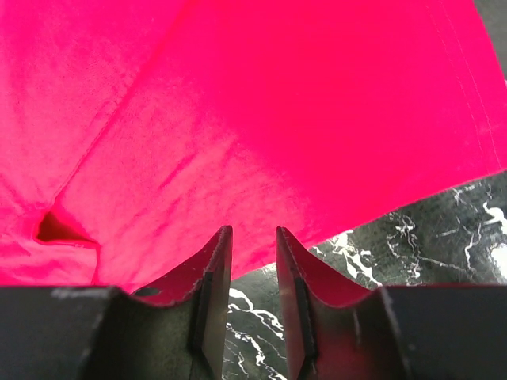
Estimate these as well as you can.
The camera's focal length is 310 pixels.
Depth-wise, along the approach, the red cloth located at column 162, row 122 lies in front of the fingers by 127 millimetres.
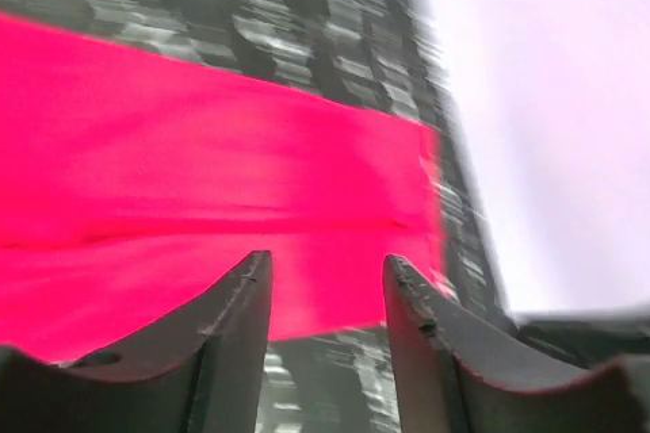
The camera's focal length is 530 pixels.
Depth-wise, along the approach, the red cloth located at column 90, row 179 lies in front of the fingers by 153 millimetres.
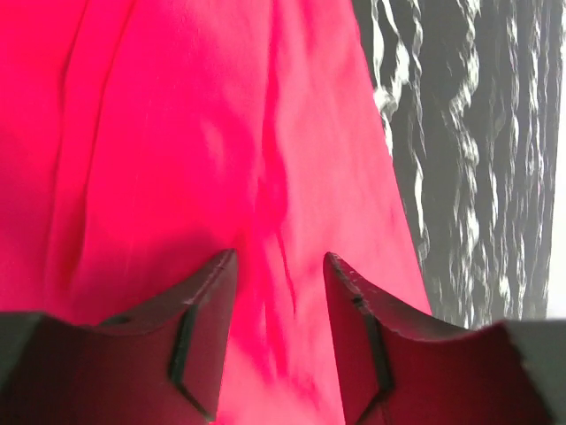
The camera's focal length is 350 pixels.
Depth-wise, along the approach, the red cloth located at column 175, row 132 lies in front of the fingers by 27 millimetres.
